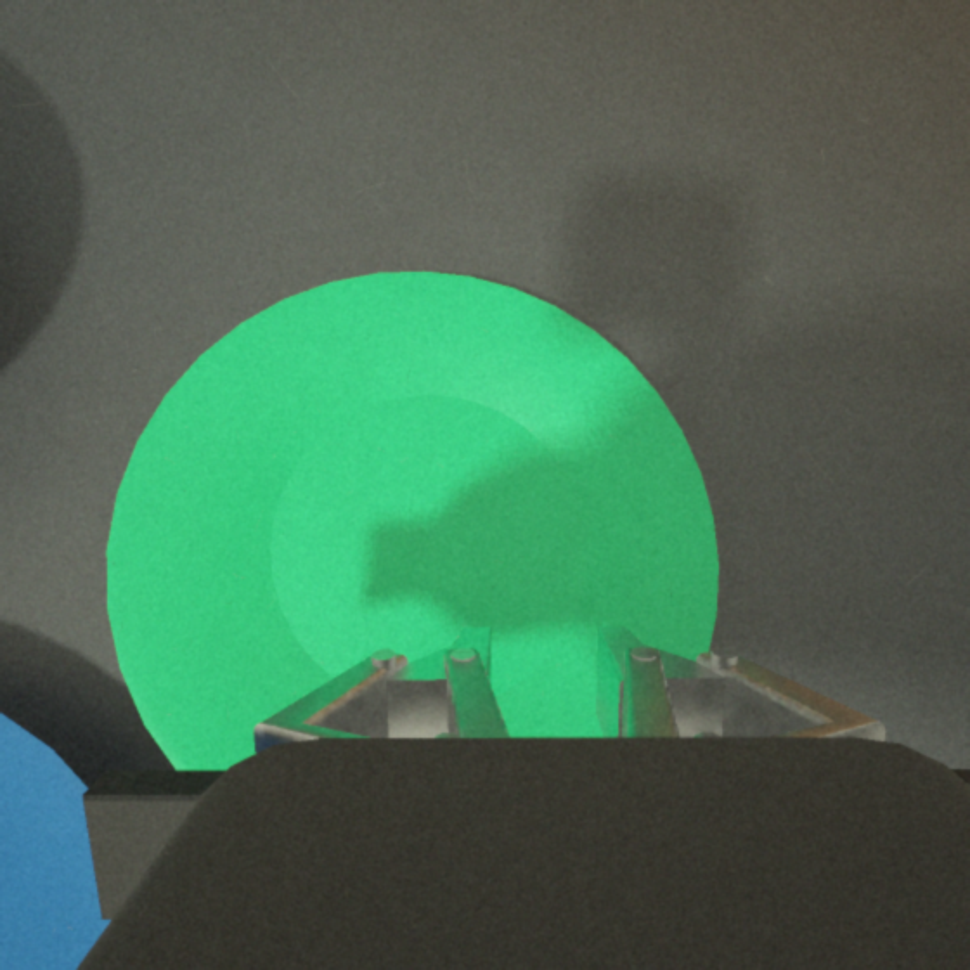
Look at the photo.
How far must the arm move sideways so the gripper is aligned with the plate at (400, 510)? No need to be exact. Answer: Left 4 centimeters
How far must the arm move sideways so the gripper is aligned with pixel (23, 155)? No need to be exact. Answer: Left 19 centimeters
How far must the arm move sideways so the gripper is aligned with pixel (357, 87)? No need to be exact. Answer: Left 7 centimeters
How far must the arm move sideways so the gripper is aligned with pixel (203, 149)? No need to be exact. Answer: Left 13 centimeters
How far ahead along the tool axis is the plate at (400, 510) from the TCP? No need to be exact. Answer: 7 centimeters
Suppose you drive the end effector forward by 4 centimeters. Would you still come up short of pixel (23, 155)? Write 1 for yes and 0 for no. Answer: 1
